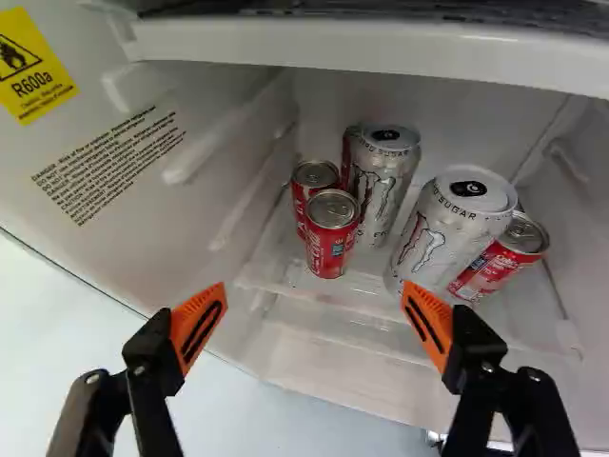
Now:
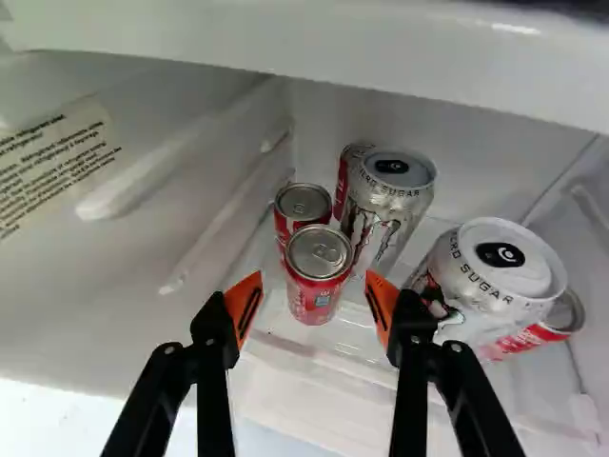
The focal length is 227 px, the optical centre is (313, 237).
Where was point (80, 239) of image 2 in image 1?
[165, 197]
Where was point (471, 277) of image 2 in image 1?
[446, 205]
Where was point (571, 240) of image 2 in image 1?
[552, 194]
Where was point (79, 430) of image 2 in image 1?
hidden
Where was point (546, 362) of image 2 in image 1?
[534, 299]
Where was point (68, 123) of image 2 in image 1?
[157, 112]
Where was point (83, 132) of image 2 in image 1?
[165, 119]
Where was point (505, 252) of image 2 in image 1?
[472, 187]
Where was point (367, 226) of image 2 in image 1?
[369, 186]
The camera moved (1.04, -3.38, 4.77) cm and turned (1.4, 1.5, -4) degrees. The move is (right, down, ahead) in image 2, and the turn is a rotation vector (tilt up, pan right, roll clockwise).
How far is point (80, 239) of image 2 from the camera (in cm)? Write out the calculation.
In image 1: (165, 197)
Lens distortion: small
With the camera's turn undone = (165, 197) rotated by (-1.4, -1.5, 4) degrees = (160, 191)
Disparity in x = 160 − 80 = 80 px
Pixels from centre = 160 − 313 = -153 px
Depth = (focal length × move right − pixels from centre × move ahead) / disparity = (227 × 1.04 − (-153) × 4.77) / 80 = (236.08 − (-729.81)) / 80 = 965.89 / 80 = 12.1 cm
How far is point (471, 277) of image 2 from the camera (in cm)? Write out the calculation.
In image 1: (446, 205)
Lens distortion: small
With the camera's turn undone = (446, 205) rotated by (-1.4, -1.5, 4) degrees = (439, 220)
Disparity in y = 220 − 277 = -57 px
Pixels from centre = 220 − 237 = -17 px
Depth = (focal length × move down − pixels from centre × move ahead) / disparity = (227 × (-3.38) − (-17) × 4.77) / (-57) = (-767.26 − (-81.09)) / (-57) = -686.17 / (-57) = 12.0 cm
